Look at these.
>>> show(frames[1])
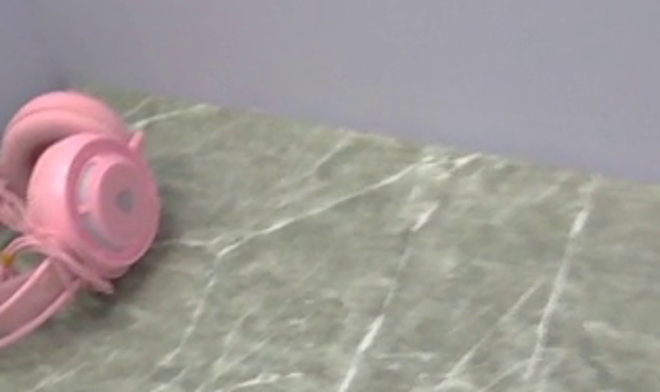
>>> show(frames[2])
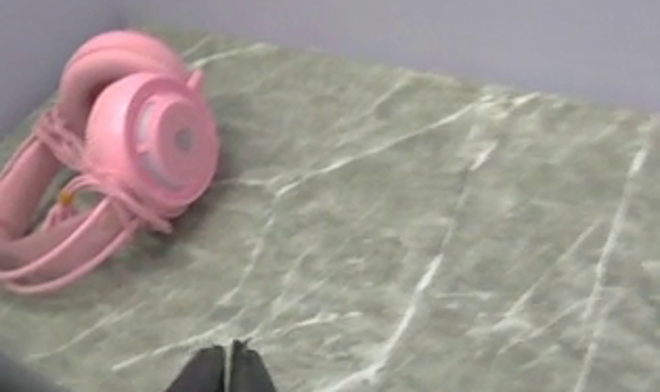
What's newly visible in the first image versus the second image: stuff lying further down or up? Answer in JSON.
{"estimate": "up"}
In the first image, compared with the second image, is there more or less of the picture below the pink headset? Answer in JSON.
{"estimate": "less"}
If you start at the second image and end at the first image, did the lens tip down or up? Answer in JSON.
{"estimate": "up"}
